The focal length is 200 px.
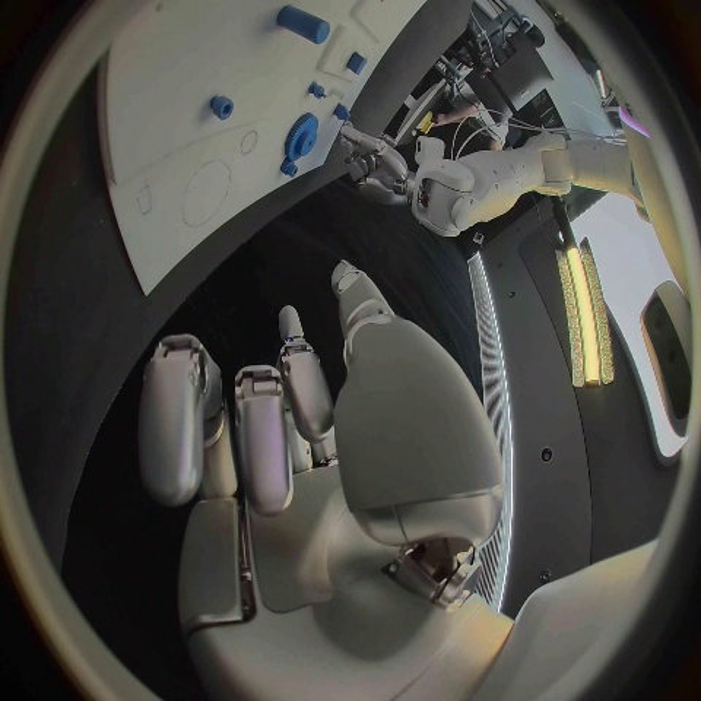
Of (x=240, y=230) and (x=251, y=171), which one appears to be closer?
(x=251, y=171)

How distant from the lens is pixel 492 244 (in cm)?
206.7

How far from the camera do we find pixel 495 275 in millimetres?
1808

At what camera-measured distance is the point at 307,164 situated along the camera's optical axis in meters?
0.31

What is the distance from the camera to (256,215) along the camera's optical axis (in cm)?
29.4

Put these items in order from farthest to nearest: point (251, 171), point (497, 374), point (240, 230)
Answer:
point (497, 374)
point (240, 230)
point (251, 171)

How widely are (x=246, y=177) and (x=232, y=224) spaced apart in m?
0.08

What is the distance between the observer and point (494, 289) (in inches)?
68.90

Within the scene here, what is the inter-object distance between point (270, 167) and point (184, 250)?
0.479 ft

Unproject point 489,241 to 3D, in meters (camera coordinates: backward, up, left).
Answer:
(-2.153, 1.213, -2.018)

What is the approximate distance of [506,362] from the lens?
1.29 m

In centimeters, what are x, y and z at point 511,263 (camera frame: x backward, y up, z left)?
(-160.4, 75.2, -180.6)

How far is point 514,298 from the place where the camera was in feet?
4.67

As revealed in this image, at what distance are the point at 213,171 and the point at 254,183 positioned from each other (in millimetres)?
84

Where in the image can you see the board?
[162,132]

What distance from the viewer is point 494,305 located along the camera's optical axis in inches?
65.57

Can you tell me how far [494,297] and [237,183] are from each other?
7.581 ft

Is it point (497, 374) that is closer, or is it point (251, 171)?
point (251, 171)
